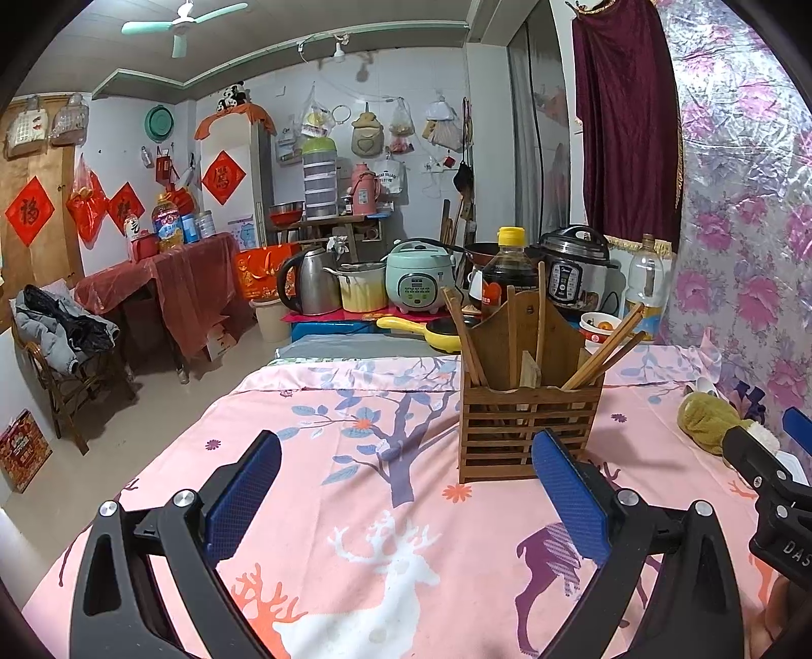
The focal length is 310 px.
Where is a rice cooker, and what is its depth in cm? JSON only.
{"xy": [418, 268], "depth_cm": 88.6}
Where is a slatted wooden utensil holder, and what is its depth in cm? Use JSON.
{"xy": [495, 440], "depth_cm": 29.7}
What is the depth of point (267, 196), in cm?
210.6
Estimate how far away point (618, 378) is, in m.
0.490
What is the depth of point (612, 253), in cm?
88.4
